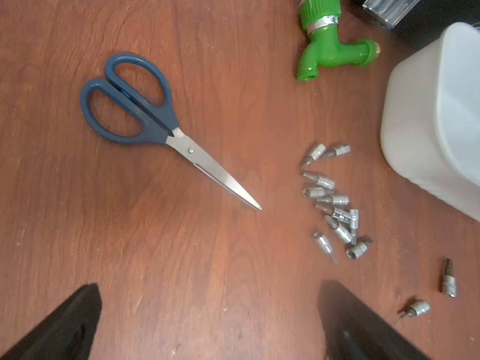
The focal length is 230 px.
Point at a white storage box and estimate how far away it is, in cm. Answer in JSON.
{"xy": [466, 119], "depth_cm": 32.8}
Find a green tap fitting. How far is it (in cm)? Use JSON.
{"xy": [327, 52], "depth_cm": 23.6}
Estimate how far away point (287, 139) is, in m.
0.231
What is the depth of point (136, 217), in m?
0.176
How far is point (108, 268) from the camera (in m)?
0.165
